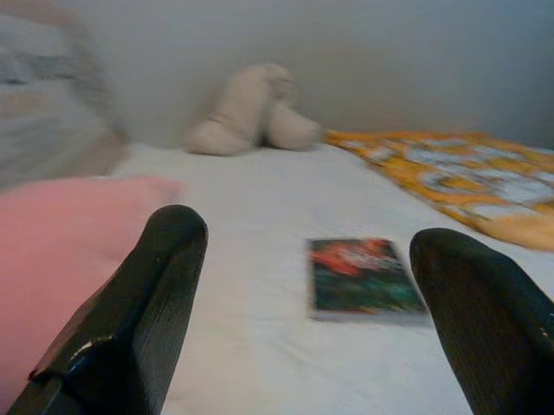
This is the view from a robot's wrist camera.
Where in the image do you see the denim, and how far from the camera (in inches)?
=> I don't see any denim in this image.
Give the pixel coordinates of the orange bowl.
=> I'd need a view that shows the orange bowl, and this one doesn't.
